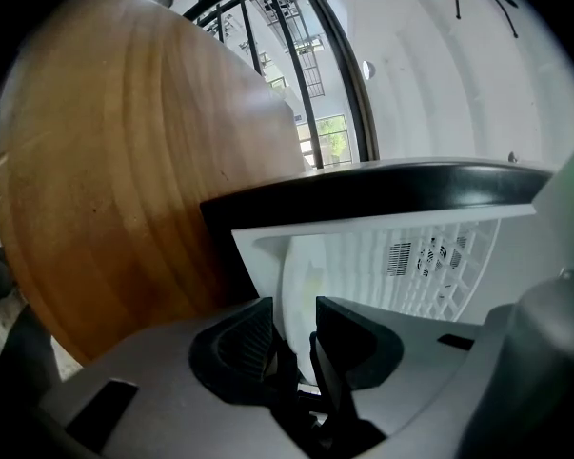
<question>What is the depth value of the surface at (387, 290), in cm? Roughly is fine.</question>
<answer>29 centimeters</answer>
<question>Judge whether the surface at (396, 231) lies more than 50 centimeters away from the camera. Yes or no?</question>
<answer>No</answer>
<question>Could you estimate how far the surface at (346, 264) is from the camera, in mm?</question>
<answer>294 millimeters</answer>
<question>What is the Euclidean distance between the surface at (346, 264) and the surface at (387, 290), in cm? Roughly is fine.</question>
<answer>14 centimeters</answer>
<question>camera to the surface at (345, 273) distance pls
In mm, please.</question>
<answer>305 millimeters</answer>
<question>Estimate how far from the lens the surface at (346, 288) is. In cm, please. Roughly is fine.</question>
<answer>32 centimeters</answer>
